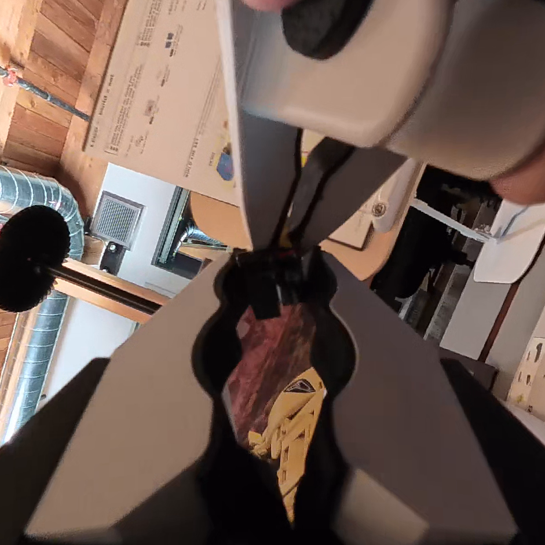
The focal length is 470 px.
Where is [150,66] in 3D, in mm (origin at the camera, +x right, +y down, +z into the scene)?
(-148, -245, 595)

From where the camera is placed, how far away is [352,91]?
0.235 feet

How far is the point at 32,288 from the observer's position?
1741 mm

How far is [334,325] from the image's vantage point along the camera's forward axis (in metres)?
0.10

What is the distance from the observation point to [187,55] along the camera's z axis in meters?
0.56

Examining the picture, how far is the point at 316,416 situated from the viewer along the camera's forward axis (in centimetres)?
37.1

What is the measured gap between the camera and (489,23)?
0.255ft

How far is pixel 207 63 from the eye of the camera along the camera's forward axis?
53.8 cm

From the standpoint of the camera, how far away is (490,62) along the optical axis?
78 millimetres

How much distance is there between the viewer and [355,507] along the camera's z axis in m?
0.07
